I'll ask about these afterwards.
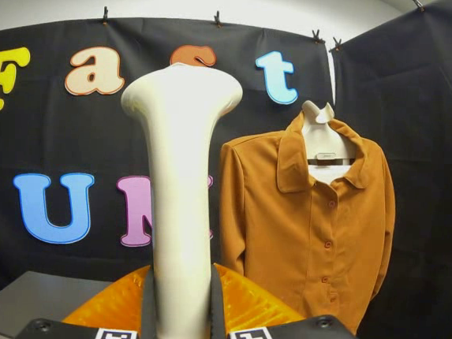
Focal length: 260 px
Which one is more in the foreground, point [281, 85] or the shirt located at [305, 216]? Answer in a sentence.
When point [281, 85] and the shirt located at [305, 216] are compared by distance to the camera, the closer is the shirt located at [305, 216].
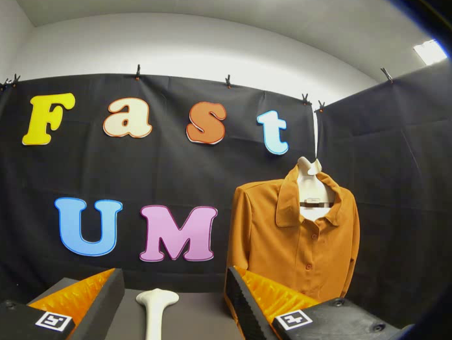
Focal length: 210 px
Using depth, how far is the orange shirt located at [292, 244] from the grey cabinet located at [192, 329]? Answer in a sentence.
The distance of the orange shirt located at [292, 244] from the grey cabinet located at [192, 329] is about 0.335 m.
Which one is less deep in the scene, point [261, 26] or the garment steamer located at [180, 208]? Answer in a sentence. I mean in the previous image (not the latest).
Between point [261, 26] and the garment steamer located at [180, 208], the lens is nearest to the garment steamer located at [180, 208].
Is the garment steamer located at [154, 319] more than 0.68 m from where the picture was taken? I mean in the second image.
no
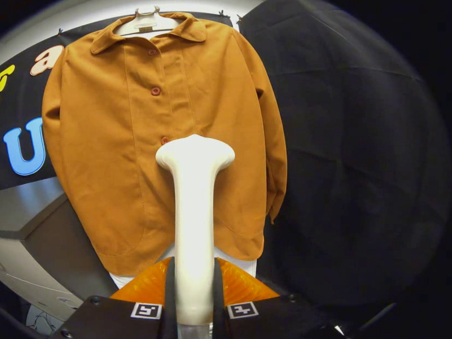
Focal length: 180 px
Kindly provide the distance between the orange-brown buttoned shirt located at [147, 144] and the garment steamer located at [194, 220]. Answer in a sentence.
The vector from the orange-brown buttoned shirt located at [147, 144] to the garment steamer located at [194, 220] has a length of 0.192 m.
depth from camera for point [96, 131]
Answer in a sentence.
Point [96, 131] lies at roughly 0.235 m from the camera.
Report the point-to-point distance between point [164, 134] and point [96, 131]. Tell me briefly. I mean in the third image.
Straight-line distance, point [164, 134] to point [96, 131]: 0.120 m.
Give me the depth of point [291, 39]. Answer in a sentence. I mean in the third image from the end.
The estimated depth of point [291, 39] from the camera is 1.131 m.
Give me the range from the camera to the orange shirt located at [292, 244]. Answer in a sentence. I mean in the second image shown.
Looking through the camera, the orange shirt located at [292, 244] is about 0.480 m away.
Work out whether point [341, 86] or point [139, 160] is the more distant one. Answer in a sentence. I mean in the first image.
From the camera's viewpoint, the farther of point [341, 86] and point [139, 160] is point [341, 86].
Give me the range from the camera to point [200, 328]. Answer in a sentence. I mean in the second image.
The camera depth at point [200, 328] is 0.361 m.
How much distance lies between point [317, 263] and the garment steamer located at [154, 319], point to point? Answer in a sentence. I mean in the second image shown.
The actual distance between point [317, 263] and the garment steamer located at [154, 319] is close to 0.440 m.
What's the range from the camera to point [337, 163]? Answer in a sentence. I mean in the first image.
The distance from the camera to point [337, 163] is 0.505 m.
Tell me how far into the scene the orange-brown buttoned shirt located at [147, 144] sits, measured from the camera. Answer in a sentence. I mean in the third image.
Measured from the camera, the orange-brown buttoned shirt located at [147, 144] is 0.264 m away.
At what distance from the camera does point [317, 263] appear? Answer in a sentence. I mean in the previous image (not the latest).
The range from the camera to point [317, 263] is 0.483 m.
